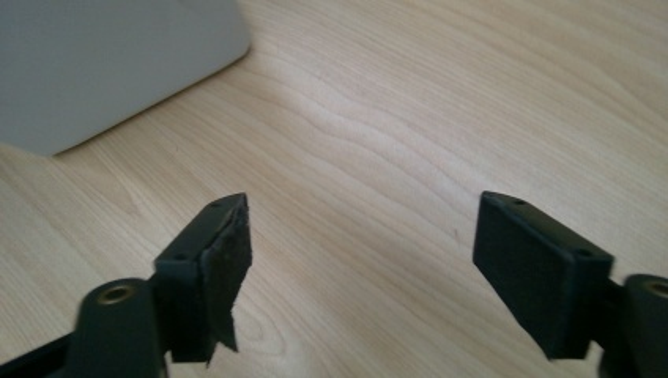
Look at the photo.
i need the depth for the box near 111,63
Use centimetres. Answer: 17.6 cm
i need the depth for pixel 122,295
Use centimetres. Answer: 6.6 cm
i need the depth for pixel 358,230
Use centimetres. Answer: 18.8 cm
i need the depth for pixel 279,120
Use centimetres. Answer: 21.2 cm
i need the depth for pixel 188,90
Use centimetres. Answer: 22.5 cm
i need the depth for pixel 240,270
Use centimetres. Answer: 9.0 cm
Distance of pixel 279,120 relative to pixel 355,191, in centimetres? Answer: 6.6 cm
